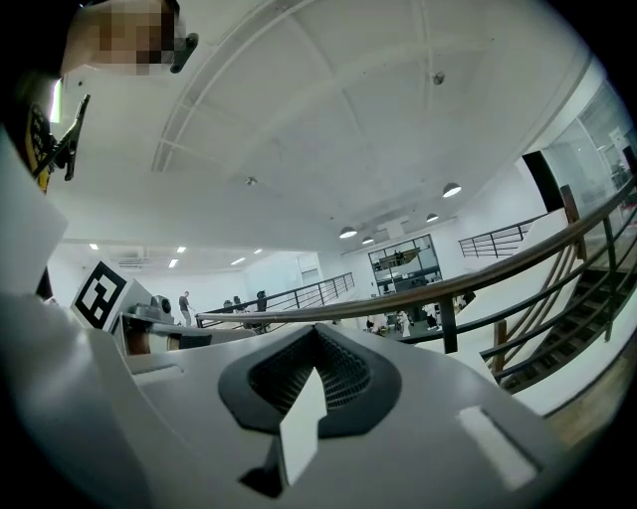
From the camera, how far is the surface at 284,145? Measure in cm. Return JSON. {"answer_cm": 243}
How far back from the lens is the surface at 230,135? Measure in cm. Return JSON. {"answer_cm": 188}
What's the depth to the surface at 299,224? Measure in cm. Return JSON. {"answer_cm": 441}
